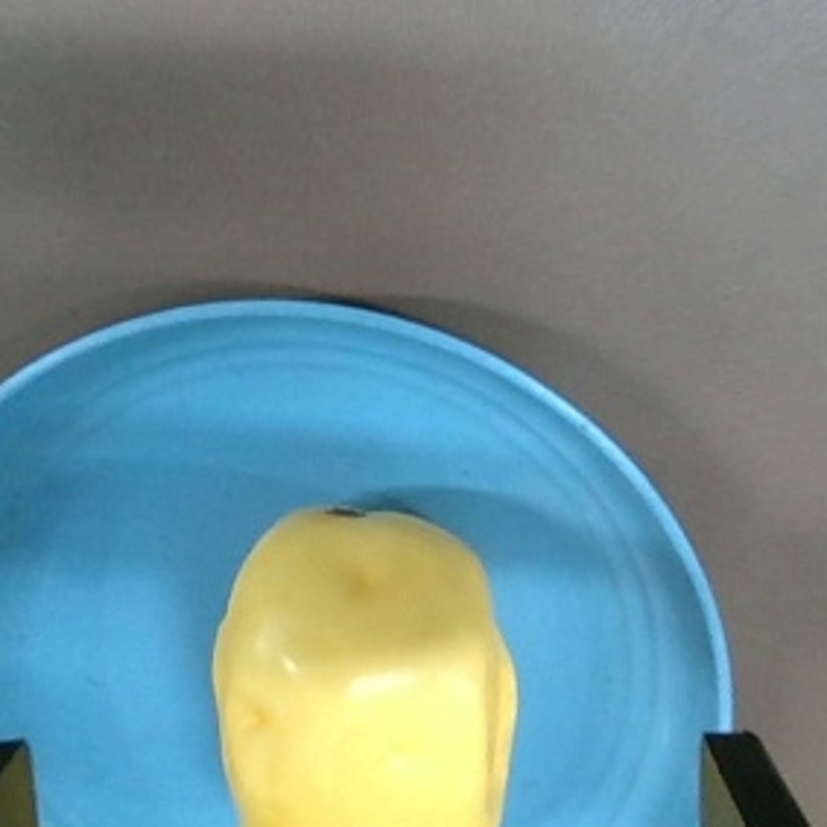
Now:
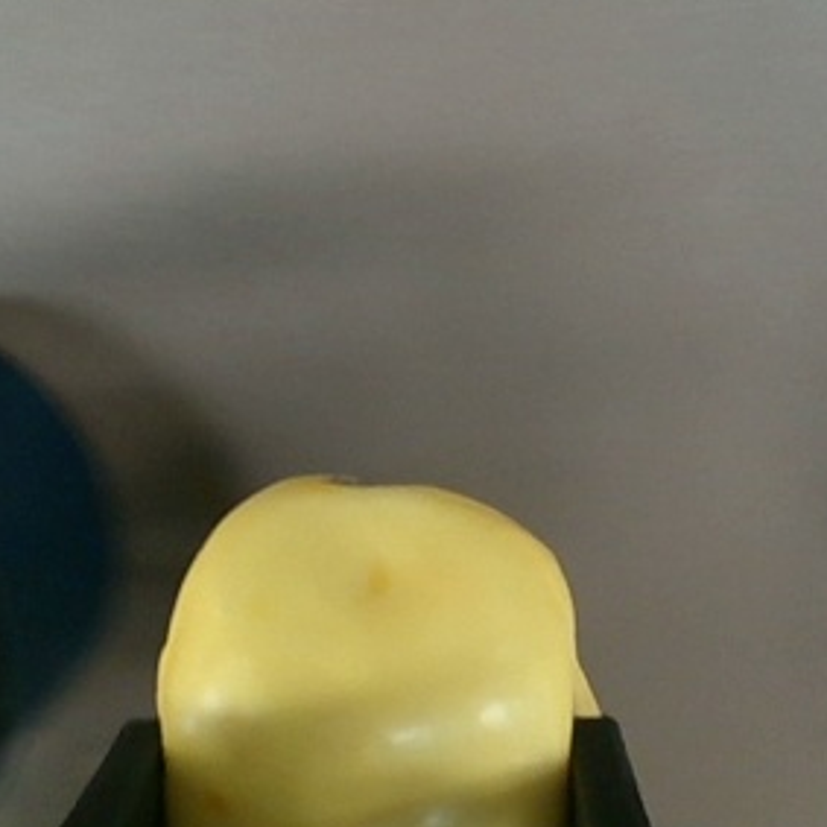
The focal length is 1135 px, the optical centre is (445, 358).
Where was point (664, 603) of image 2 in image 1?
out of view
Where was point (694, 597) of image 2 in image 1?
out of view
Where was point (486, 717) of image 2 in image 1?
moved
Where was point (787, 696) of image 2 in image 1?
out of view
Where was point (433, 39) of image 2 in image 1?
out of view
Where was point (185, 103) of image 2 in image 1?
out of view
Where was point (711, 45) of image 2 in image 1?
out of view
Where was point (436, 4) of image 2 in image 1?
out of view
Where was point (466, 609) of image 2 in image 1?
moved
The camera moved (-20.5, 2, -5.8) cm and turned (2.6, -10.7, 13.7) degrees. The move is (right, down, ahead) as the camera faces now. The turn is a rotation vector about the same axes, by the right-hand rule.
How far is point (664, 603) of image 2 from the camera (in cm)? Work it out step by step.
In image 1: out of view, so can't triangulate
Depth by eye ≈ 36.3 cm
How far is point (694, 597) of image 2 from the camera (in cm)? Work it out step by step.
In image 1: out of view, so can't triangulate
Depth by eye ≈ 36.0 cm
